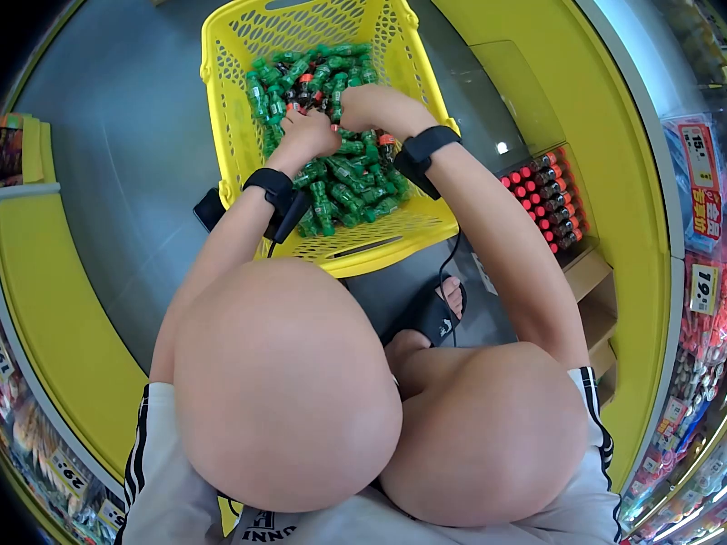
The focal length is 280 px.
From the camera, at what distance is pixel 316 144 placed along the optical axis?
0.995 feet

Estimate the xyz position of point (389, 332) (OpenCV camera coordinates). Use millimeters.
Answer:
(56, 132, 604)

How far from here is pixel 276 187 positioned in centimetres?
26.1

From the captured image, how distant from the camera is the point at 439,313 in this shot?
0.56 meters

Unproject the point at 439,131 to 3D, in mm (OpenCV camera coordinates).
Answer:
(70, -136, 236)

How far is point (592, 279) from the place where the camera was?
0.45 metres

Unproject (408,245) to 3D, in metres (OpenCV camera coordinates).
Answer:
(0.057, -0.034, 0.349)

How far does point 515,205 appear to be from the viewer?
22.1cm

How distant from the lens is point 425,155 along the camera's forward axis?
0.23m

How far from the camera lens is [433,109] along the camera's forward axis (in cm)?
31.9

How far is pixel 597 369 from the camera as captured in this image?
50.4 cm

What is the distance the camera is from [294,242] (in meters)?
0.50
